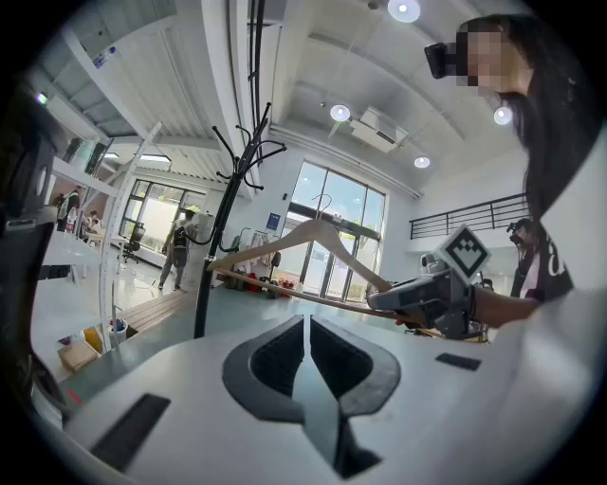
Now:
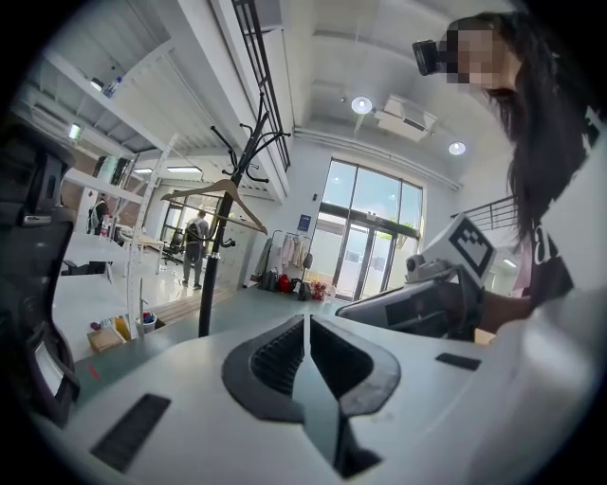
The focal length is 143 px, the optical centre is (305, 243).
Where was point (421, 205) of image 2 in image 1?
[383, 210]
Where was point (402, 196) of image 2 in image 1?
[366, 201]
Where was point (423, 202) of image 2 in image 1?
[385, 207]
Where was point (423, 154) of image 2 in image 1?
[389, 164]
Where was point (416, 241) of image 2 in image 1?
[377, 242]
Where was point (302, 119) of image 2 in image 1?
[279, 118]
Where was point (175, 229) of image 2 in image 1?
[135, 223]
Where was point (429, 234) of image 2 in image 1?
[389, 236]
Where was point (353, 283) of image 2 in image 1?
[319, 281]
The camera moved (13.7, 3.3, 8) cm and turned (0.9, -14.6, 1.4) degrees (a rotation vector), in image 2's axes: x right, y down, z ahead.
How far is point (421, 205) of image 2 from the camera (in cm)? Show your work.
In image 1: (383, 210)
Lens distortion: too large to triangulate
Estimated depth ≈ 409.6 cm
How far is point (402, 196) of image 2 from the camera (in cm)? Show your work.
In image 1: (366, 201)
Lens distortion: too large to triangulate
Estimated depth ≈ 418.6 cm
